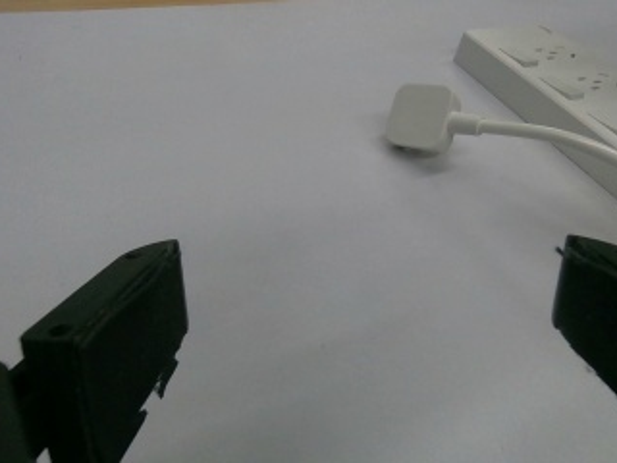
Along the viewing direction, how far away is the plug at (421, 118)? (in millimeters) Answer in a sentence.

From the lens, the plug at (421, 118) is about 236 millimeters away.

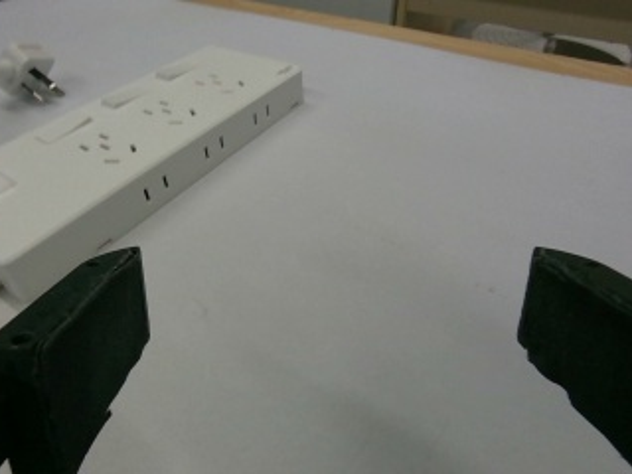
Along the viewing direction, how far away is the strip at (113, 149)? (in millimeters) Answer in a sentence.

From the lens, the strip at (113, 149) is about 215 millimeters away.

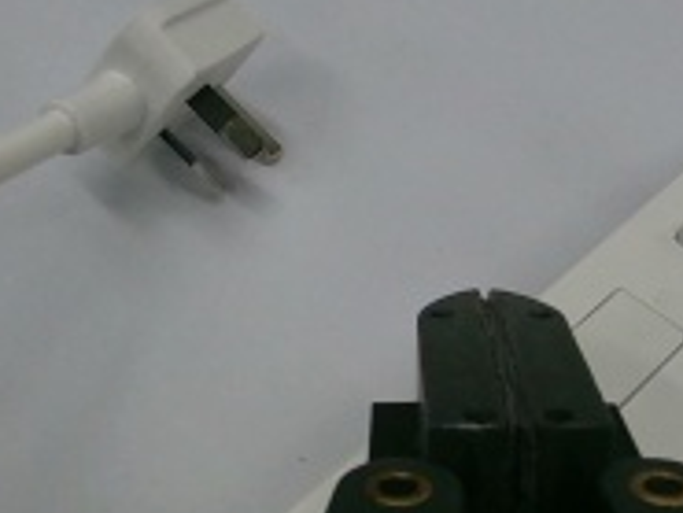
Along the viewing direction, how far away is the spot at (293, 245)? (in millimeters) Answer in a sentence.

From the lens, the spot at (293, 245) is about 173 millimeters away.

